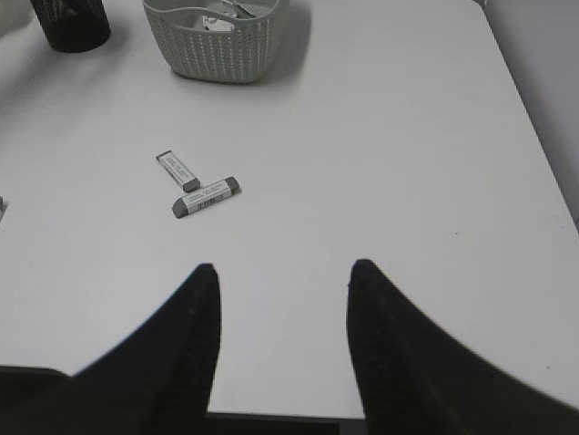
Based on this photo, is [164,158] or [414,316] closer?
[414,316]

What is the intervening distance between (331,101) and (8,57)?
39.7cm

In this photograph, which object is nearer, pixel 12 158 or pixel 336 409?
pixel 336 409

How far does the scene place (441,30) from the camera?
1.975ft

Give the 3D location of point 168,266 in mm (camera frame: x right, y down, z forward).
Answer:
(-102, 41, 381)

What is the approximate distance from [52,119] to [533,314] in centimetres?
50.2

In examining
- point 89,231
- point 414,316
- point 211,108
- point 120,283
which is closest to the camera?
point 414,316

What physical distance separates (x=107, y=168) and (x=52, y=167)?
0.054 metres

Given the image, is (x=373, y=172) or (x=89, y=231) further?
(x=373, y=172)

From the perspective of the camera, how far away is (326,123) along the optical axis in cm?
48.9

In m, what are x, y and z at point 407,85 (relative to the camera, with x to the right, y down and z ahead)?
(0.141, -0.159, 0.532)

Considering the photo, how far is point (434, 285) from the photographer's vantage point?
14.79 inches

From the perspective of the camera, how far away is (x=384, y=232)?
40.6 centimetres

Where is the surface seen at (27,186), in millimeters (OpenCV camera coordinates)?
(-249, -30, 429)

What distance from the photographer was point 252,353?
0.340 meters

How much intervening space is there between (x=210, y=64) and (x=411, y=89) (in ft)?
0.775

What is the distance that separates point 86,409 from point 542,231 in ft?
1.423

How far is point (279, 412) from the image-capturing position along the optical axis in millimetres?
317

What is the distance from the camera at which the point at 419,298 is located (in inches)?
14.52

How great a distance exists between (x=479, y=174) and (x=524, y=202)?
49 millimetres

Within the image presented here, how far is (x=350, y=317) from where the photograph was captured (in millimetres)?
117

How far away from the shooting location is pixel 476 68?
55.3 centimetres

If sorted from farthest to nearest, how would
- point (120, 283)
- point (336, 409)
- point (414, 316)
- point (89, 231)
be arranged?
point (89, 231)
point (120, 283)
point (336, 409)
point (414, 316)
